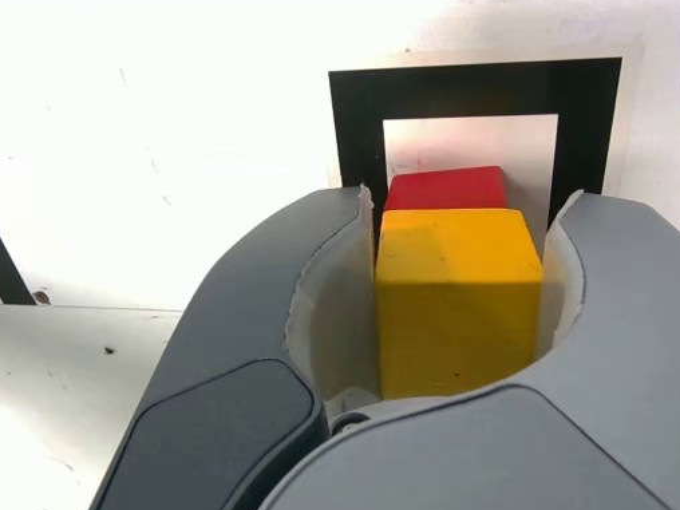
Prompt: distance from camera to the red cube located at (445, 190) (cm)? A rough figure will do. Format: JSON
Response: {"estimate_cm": 18}

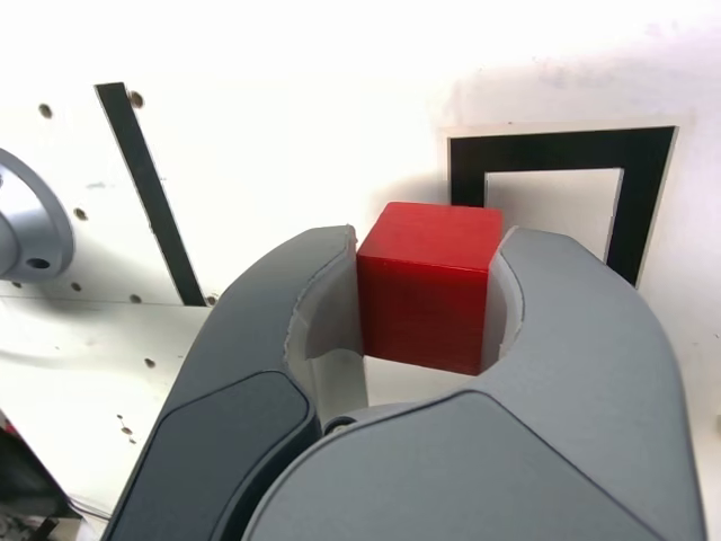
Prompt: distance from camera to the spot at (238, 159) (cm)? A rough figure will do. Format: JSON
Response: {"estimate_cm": 24}

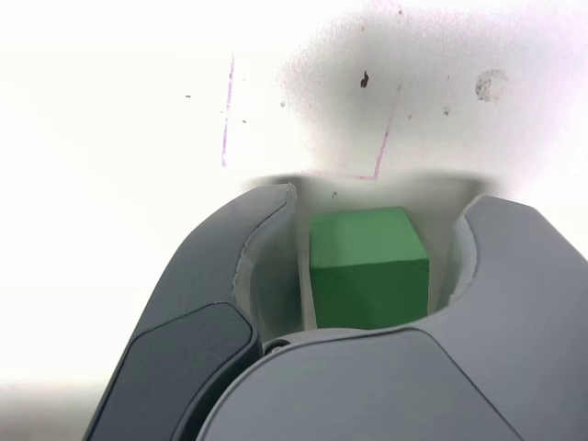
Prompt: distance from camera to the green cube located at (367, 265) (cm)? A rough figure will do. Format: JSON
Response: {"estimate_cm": 12}

